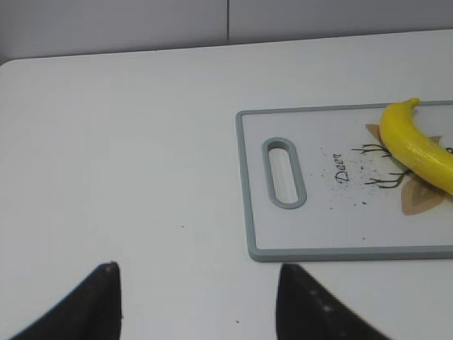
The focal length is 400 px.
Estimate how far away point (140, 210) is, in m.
0.446
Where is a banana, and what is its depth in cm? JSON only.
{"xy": [409, 146], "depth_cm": 43.4}
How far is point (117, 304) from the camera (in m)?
0.115
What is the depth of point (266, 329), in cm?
34.9
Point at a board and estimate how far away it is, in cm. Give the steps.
Pixel: (358, 206)
Endpoints: (242, 185), (422, 180)
Span in pixels = √((422 − 242)² + (185 − 180)²) = 180 px
True span ≈ 19.3 cm
Distance from the camera = focal length × true span / span in pixels = 400 × 19.3 / 180 = 42.9 cm
